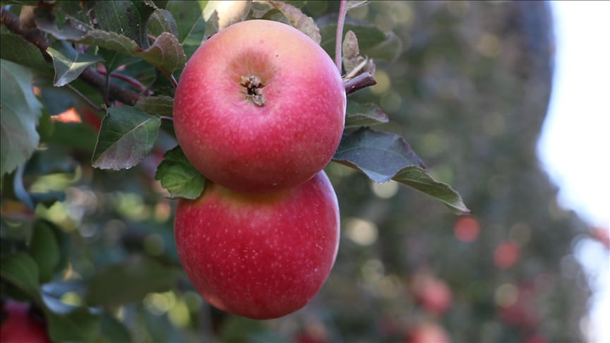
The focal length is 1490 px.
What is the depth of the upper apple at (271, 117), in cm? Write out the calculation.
Opposite edges: (173, 106), (346, 106)
Actual size ≈ 7.3 cm
Size in the image = 346 − 173 = 173 px
Depth = focal length × actual size ÷ size in the image = 1490 × 7.3 ÷ 173 = 62.9 cm
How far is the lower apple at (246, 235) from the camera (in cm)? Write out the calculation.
Opposite edges: (175, 242), (339, 242)
Actual size ≈ 7.4 cm
Size in the image = 339 − 175 = 164 px
Depth = focal length × actual size ÷ size in the image = 1490 × 7.4 ÷ 164 = 67.2 cm
